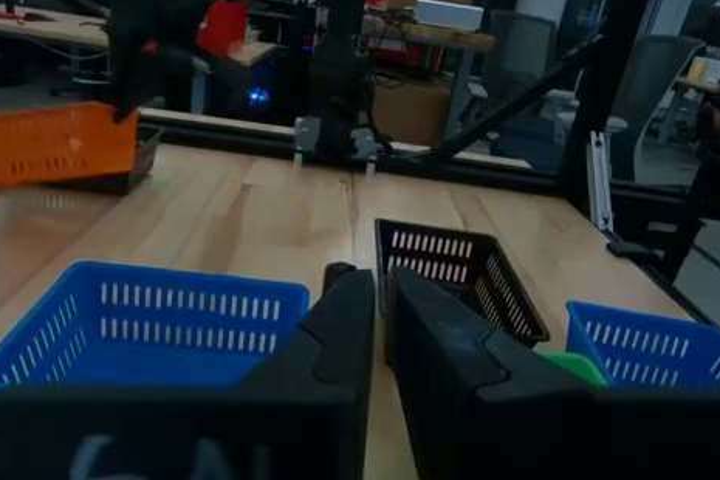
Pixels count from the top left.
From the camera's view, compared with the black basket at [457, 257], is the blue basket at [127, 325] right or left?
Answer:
left
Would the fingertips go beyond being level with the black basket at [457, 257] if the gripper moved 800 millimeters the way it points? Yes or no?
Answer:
yes
